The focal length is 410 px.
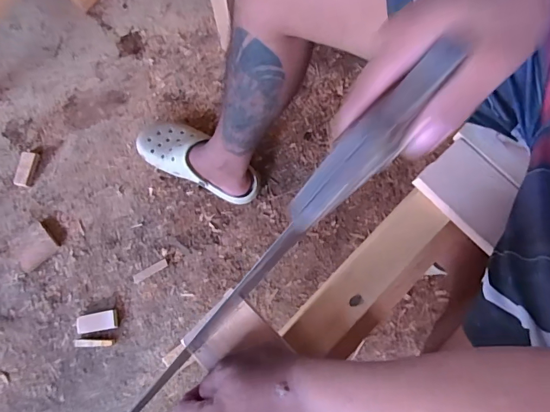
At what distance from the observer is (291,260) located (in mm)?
858

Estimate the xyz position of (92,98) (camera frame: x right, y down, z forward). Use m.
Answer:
(-0.426, -0.251, 0.958)

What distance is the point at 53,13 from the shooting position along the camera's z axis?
3.283 ft

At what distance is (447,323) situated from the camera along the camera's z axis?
1.550 ft

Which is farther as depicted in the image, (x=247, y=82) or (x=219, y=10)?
(x=219, y=10)

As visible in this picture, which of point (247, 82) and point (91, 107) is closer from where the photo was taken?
point (247, 82)

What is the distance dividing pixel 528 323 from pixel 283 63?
411 millimetres

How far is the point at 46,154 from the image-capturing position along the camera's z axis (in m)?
0.923

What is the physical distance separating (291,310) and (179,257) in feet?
0.856

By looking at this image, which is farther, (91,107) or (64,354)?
(91,107)

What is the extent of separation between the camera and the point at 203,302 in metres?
0.846

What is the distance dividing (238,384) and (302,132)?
0.655m

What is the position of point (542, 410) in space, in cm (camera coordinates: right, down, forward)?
(14.2, 10.9, 21.9)

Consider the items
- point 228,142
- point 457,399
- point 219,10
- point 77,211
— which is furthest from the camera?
point 77,211

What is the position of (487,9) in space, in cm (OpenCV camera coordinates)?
(11.6, -10.7, 22.4)

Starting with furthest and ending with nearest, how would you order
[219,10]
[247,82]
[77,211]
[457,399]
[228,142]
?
[77,211] → [219,10] → [228,142] → [247,82] → [457,399]

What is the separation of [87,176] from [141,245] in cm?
20.9

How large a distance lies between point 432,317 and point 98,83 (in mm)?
902

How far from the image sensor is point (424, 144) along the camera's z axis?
0.266 m

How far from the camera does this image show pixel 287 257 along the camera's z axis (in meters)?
0.861

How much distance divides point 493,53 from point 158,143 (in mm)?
729

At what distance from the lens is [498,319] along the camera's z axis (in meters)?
0.353

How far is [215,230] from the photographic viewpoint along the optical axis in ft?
2.880
